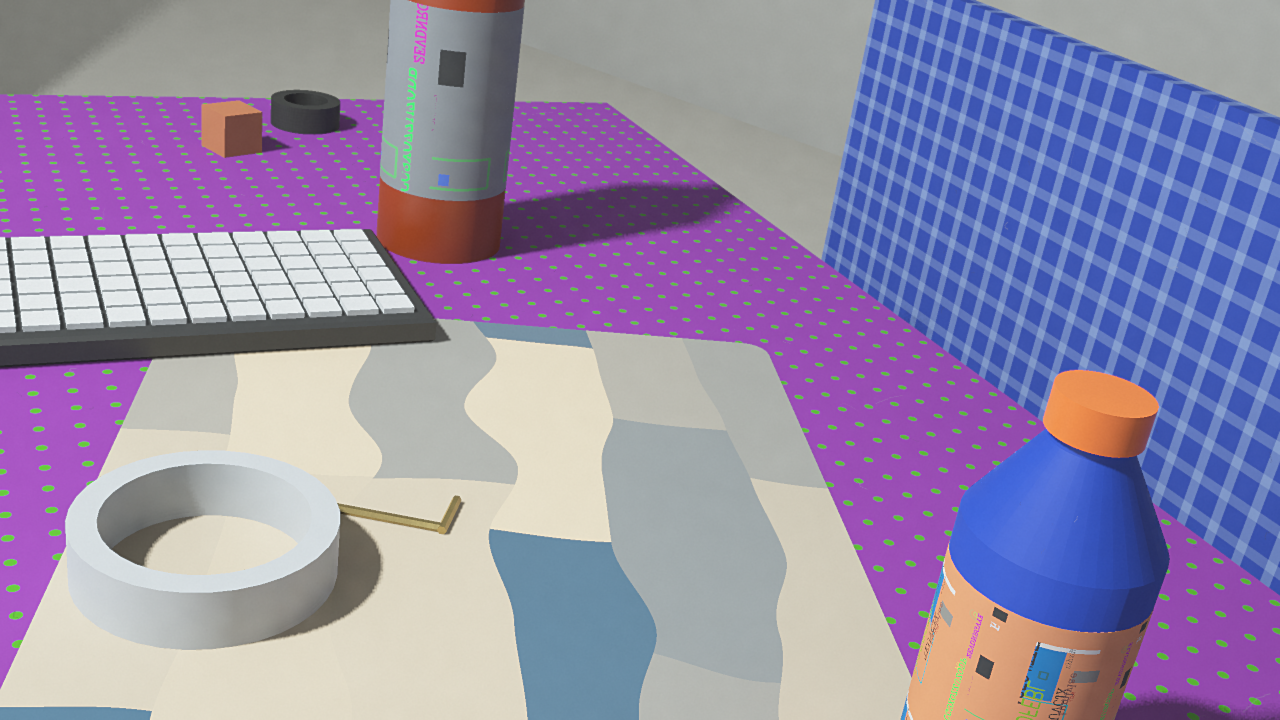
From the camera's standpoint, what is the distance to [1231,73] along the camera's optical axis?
9.402ft

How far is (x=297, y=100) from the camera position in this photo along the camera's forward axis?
104.4 cm

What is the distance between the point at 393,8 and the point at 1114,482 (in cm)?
52.7

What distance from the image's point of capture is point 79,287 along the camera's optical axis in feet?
2.274

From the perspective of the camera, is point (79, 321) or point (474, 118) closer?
point (79, 321)

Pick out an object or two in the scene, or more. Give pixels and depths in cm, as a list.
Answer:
- hex key [405, 519]: 57.1 cm

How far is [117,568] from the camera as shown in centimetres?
48.0

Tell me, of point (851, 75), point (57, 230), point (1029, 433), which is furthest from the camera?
point (851, 75)

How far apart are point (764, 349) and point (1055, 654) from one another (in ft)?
1.277

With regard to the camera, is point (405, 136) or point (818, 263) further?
point (818, 263)

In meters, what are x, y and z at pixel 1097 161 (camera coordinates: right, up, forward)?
(0.347, 0.151, 1.059)

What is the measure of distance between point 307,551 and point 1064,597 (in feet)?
0.864

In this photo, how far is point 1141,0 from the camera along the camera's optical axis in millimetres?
2948

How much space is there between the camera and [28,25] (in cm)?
357.7

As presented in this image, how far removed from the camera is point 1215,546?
983mm

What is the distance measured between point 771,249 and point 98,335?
44.5 cm

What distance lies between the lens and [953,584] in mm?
428

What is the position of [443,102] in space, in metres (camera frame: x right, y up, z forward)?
(-0.111, 0.145, 0.789)
